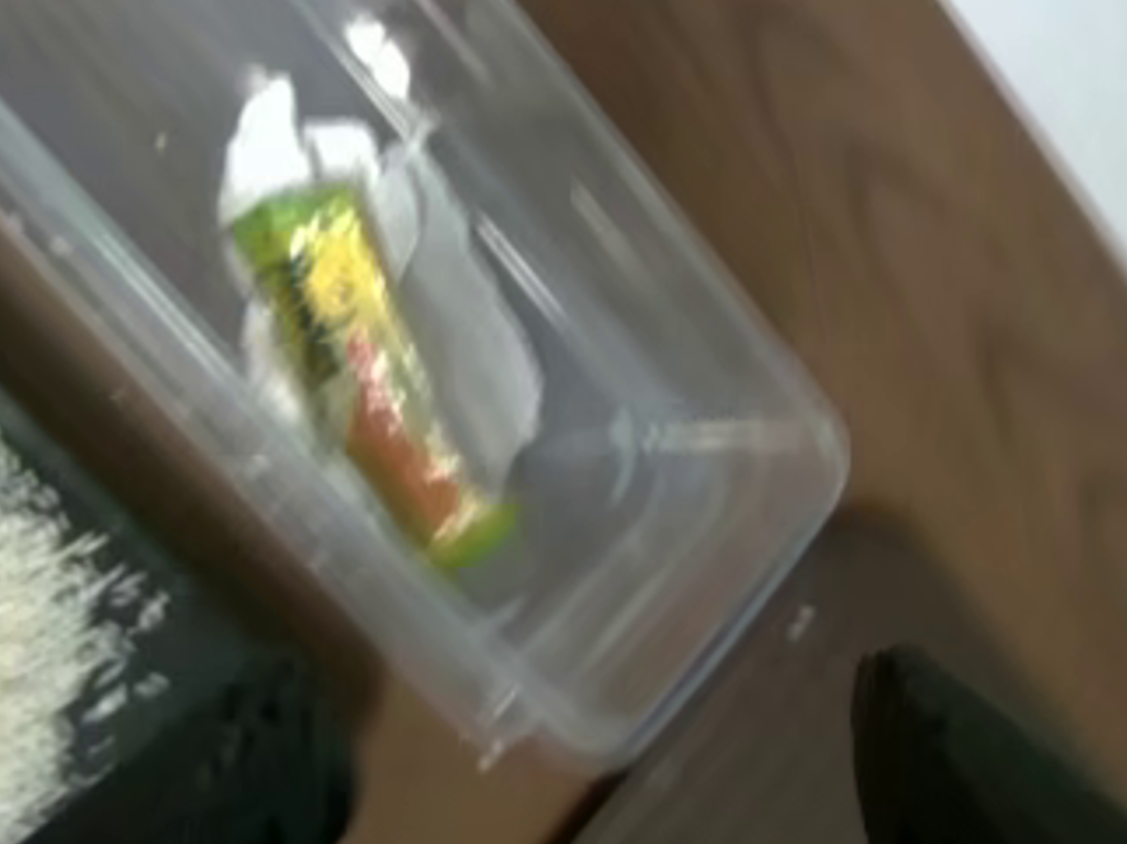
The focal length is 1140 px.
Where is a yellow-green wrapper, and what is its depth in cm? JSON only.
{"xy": [302, 236], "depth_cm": 35.9}
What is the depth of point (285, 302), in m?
0.357
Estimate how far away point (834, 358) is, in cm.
50.0
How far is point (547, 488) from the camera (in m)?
0.425
